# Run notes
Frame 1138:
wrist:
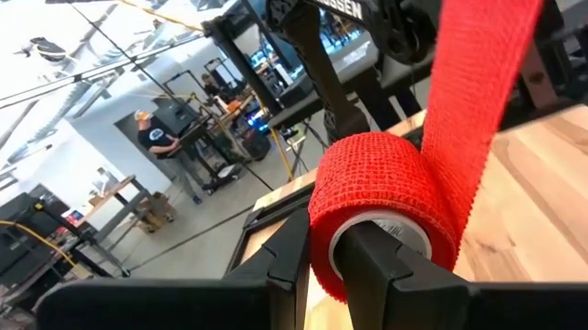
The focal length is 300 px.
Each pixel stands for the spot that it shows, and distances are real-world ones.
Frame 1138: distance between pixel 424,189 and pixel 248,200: 357.2 cm
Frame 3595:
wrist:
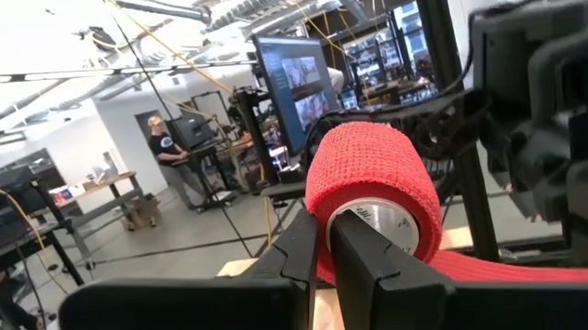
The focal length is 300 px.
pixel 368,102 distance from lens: 351.5 cm
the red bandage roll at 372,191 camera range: 9.3 cm
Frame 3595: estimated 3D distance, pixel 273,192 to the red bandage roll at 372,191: 112.0 cm
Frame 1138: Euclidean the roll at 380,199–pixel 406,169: 2.0 cm
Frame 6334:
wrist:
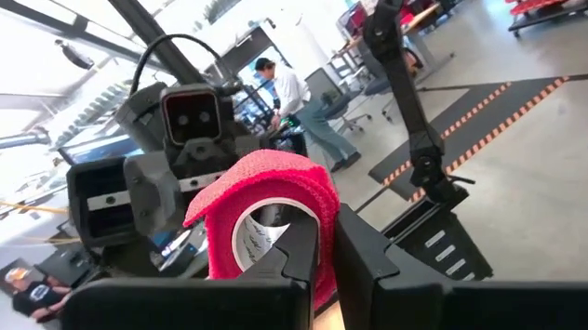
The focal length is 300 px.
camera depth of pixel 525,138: 200.9 cm
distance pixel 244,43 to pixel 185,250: 412.7 cm
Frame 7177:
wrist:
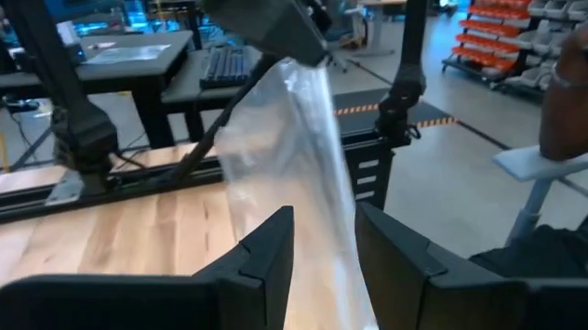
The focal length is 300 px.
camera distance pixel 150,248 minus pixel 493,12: -297.7 cm
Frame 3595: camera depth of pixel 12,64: 356.2 cm
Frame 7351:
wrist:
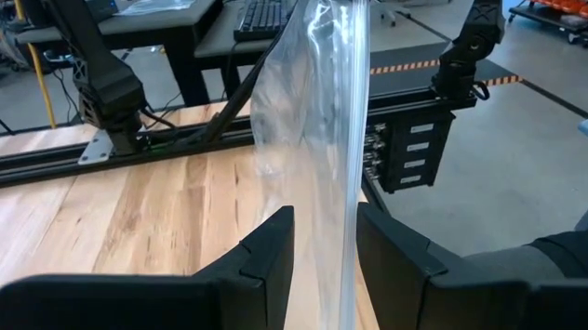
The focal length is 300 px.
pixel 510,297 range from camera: 3.9 cm
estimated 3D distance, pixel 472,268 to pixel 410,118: 54.8 cm
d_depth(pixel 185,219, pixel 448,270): 36.2 cm
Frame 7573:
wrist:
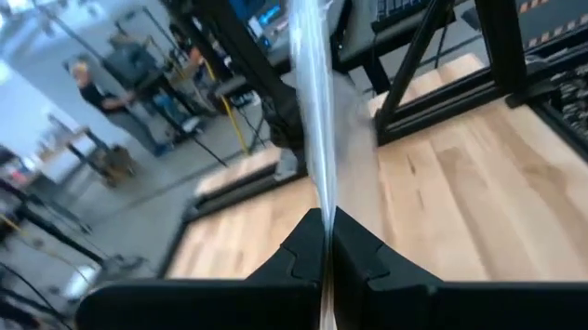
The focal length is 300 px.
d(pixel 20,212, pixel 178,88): 240.6 cm
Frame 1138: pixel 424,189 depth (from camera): 9.4 cm
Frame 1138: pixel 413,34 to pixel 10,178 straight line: 535.3 cm
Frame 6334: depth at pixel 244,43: 460.7 cm
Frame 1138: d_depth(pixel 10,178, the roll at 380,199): 389.7 cm
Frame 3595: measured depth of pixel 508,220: 201.7 cm
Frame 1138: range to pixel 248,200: 359.4 cm
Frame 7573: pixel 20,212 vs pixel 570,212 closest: pixel 570,212
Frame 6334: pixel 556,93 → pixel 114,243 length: 290.8 cm
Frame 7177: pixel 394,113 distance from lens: 64.6 cm
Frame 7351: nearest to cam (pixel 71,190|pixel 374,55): pixel 71,190
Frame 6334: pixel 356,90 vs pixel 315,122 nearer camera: pixel 315,122
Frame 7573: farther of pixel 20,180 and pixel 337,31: pixel 20,180
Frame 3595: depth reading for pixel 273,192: 120.3 cm
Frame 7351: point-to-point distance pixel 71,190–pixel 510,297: 59.9 cm
